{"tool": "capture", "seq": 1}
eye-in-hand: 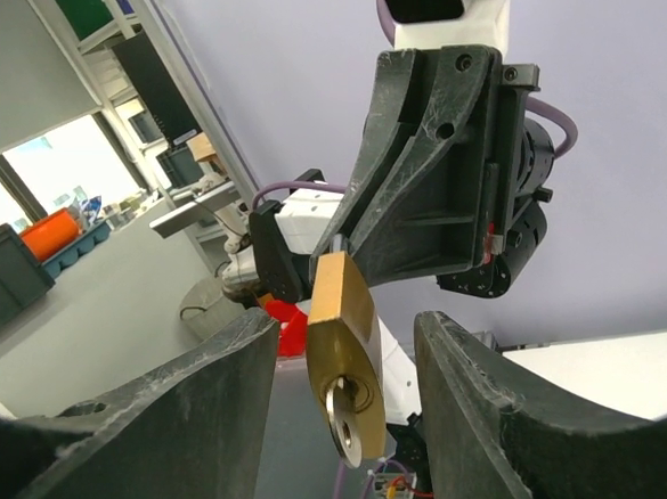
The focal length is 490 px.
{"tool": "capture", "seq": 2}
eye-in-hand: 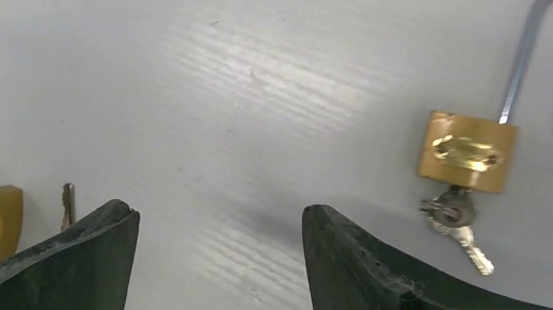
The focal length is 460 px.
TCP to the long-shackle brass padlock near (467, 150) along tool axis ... 2.8 cm
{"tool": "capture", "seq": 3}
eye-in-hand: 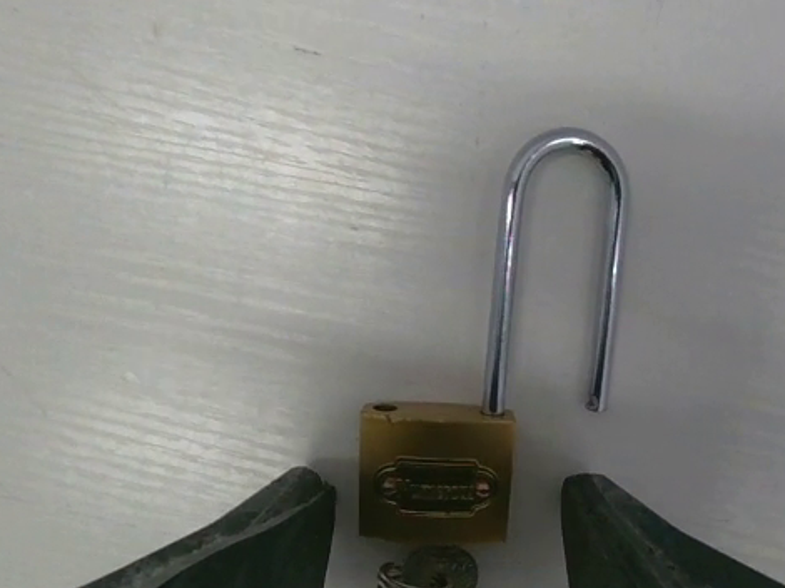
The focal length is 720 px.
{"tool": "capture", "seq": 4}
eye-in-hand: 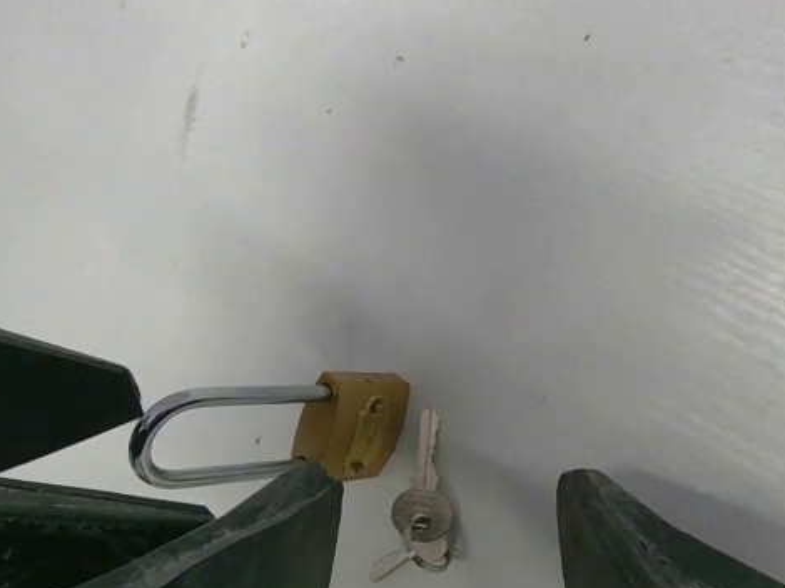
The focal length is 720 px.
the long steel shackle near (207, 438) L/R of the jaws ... left
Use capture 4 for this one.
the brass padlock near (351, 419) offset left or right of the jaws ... 2.4 cm left
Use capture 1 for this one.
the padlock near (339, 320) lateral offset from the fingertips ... 0.1 cm left
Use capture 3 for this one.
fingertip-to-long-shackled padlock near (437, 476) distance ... 0.8 cm
